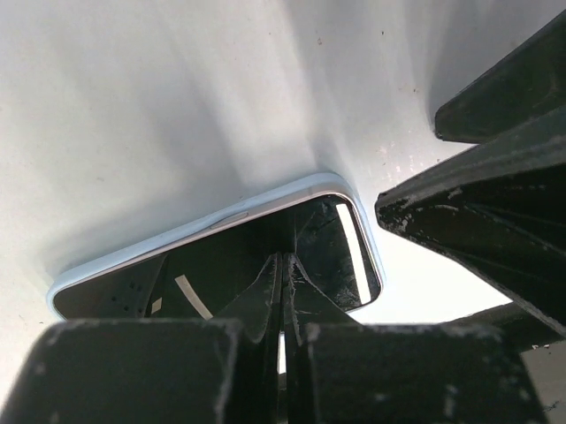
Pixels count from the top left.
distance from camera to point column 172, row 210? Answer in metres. Measured from the camera, point column 172, row 210 is 0.149 m away.
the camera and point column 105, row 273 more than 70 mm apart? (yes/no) Yes
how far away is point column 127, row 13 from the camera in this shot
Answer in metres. Point column 127, row 13 lies at roughly 0.114 m from the camera.
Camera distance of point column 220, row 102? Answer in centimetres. Relative to the camera, point column 220, row 102 sits at a depth of 12.8 cm.
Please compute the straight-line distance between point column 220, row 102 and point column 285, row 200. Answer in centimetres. distance from point column 220, row 102 to point column 285, row 200 is roughly 4.4 cm
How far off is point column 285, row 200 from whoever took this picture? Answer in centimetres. Seen from the camera, point column 285, row 200 lies at a depth of 13.8 cm.
